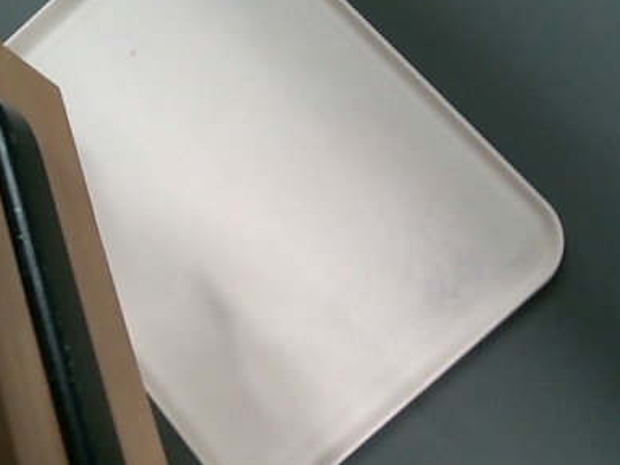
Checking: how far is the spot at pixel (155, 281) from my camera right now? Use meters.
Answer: I'd estimate 0.420 m.
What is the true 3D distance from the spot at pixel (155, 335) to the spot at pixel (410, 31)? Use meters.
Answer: I'd say 0.265 m.
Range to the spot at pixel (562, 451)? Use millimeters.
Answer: Around 360 mm.
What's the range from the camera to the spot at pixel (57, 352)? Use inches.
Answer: That's 5.3 in.
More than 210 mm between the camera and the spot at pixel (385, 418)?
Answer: Yes.
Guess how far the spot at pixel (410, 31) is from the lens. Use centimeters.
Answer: I'd say 42.6 cm.
